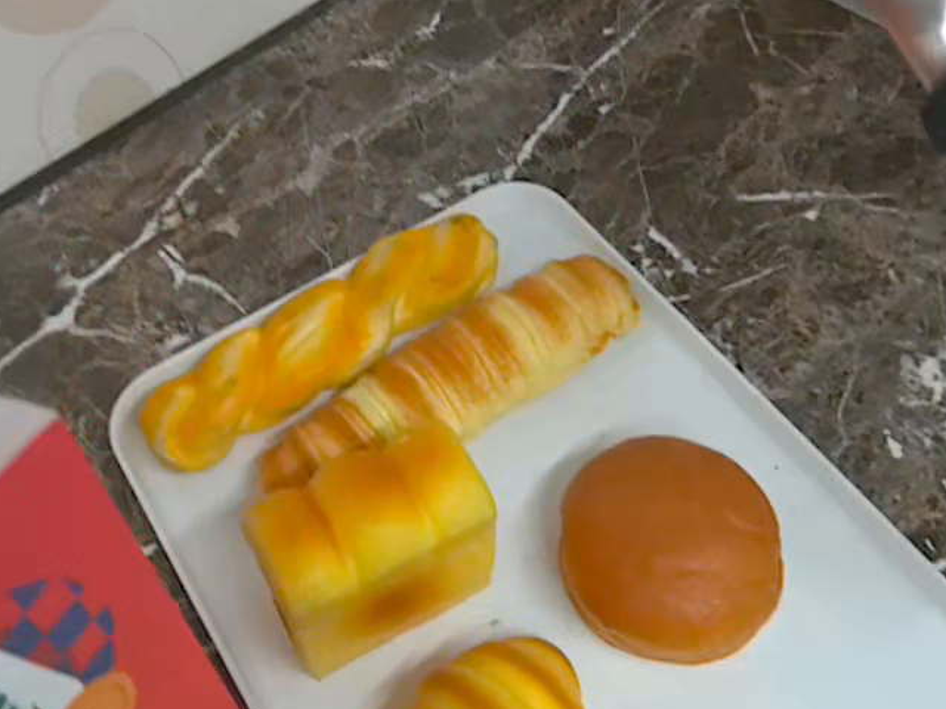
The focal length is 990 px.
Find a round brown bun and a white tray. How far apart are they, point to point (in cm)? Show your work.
Round brown bun: at (674, 572), depth: about 39.2 cm
White tray: at (881, 708), depth: about 40.4 cm
Offset across the image: about 10.2 cm
Depth offset = 40.4 - 39.2 = 1.2 cm
Distance = sqrt(offset across the image^2 + depth offset^2) = sqrt(10.2^2 + 1.2^2) = 10.3 cm
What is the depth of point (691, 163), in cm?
57.7
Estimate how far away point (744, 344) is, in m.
0.506
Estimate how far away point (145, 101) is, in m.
0.662
